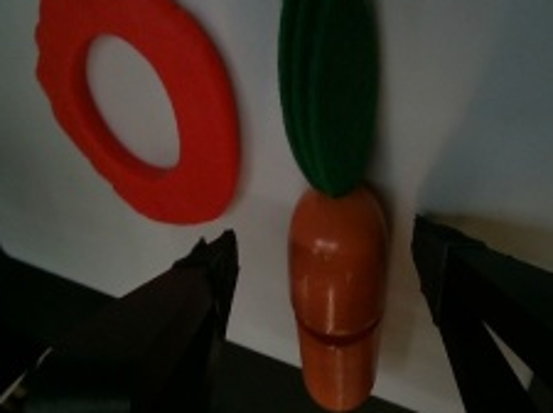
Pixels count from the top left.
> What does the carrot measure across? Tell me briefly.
3.5 cm, roughly.
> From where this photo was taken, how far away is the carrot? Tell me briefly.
Its depth is about 13.7 cm.
